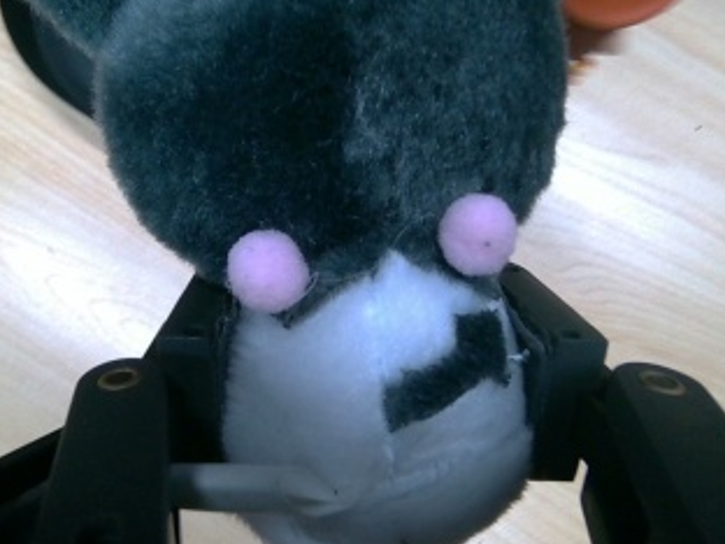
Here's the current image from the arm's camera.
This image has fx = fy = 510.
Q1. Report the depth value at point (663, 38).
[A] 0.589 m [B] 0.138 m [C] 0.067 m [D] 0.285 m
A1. D

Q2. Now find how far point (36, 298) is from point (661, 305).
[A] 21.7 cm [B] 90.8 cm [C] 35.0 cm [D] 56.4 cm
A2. C

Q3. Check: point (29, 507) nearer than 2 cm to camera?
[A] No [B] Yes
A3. A

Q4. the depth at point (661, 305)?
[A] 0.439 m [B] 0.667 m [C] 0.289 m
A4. C

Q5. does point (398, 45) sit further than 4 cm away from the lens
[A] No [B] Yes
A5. B

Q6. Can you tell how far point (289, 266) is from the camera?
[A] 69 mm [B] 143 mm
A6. A

